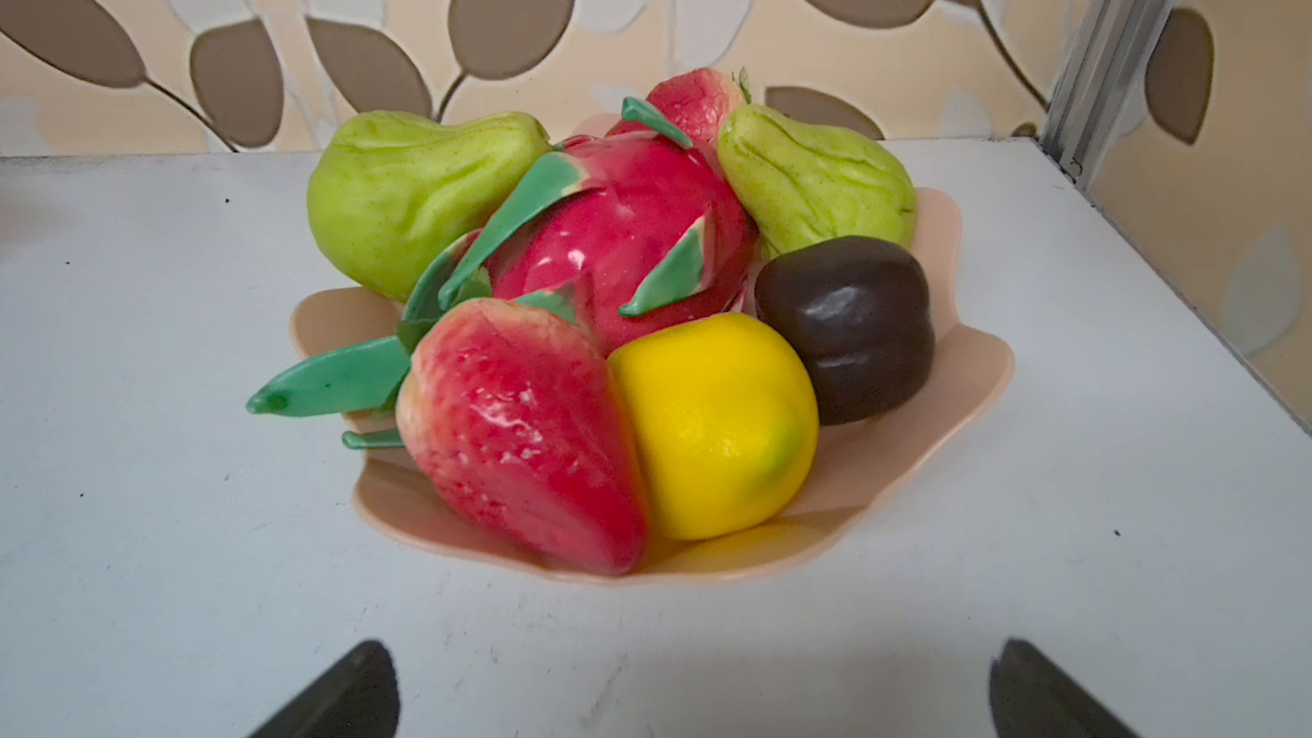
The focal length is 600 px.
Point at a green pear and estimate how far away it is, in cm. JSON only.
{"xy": [407, 185], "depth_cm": 20.4}
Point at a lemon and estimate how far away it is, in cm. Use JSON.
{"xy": [716, 386], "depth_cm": 16.1}
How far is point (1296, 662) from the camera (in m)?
0.18
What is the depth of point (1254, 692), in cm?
17.7
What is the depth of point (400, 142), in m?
0.21
